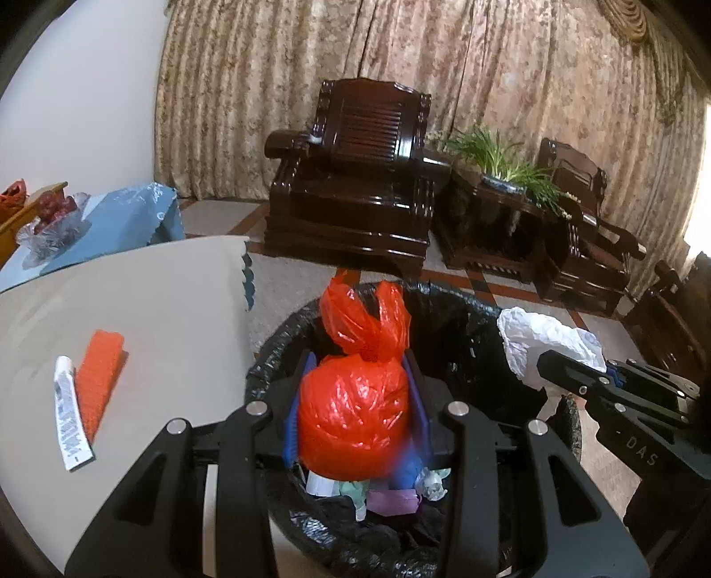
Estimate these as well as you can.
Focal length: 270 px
**What's the camera's distance to the spot at (519,141) in meters? Round it. Just the number.**
1.5

**Point to the bin, then give the depth in meters. Answer null if you can't see it.**
(449,311), 0.3 m

**Where in the image do you see the worktop, and how far from the camera (in meters)? Answer null if you can't see it.**
(147,294), 0.3 m

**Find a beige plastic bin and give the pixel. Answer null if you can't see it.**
null

**Depth estimate for the spot at (365,74), please. [meters] Round it. Just the number.**
1.4

